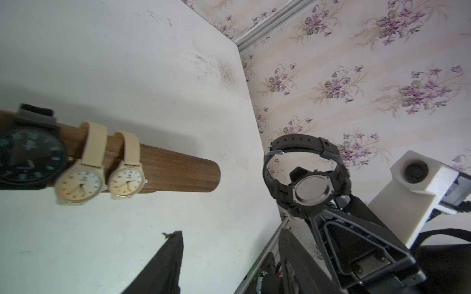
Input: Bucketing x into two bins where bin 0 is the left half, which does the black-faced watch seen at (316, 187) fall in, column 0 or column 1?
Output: column 1
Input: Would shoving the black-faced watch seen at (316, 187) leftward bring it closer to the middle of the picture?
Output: yes
